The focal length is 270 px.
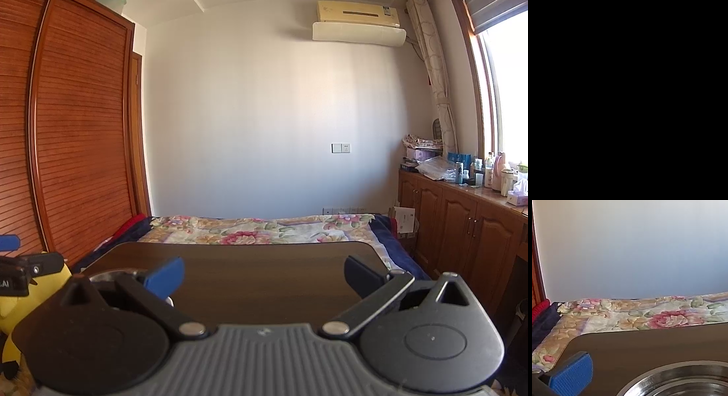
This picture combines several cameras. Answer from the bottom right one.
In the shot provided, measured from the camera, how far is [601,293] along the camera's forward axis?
244.0 cm

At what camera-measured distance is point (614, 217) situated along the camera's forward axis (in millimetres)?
2224

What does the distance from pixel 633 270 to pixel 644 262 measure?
11.1cm

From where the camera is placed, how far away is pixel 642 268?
7.595ft

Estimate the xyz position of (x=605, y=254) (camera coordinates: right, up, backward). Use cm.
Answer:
(-22.1, 37.2, -232.9)

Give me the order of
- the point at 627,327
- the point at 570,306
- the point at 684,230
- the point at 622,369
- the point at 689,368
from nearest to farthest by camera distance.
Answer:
the point at 689,368, the point at 622,369, the point at 627,327, the point at 570,306, the point at 684,230

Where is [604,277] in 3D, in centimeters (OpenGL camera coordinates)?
(-22.8, 17.6, -238.8)

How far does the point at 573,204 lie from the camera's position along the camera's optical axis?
223.9 cm

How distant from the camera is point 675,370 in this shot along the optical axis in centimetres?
32.1

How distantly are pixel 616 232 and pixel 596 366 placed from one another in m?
1.888

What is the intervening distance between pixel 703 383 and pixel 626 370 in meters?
0.198

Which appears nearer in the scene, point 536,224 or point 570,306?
point 570,306

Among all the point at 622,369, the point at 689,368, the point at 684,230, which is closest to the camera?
the point at 689,368

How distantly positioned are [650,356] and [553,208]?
83.29 inches

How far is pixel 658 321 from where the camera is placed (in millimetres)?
1319

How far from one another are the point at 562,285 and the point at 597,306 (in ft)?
3.352

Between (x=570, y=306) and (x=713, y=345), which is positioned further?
(x=570, y=306)

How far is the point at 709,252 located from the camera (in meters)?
2.188

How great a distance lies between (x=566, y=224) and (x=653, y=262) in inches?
33.06

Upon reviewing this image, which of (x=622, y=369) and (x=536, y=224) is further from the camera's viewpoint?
(x=536, y=224)

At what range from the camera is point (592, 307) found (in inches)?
60.79

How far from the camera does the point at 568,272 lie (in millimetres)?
2426

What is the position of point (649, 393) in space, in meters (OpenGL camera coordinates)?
(0.019, -0.112, -0.302)
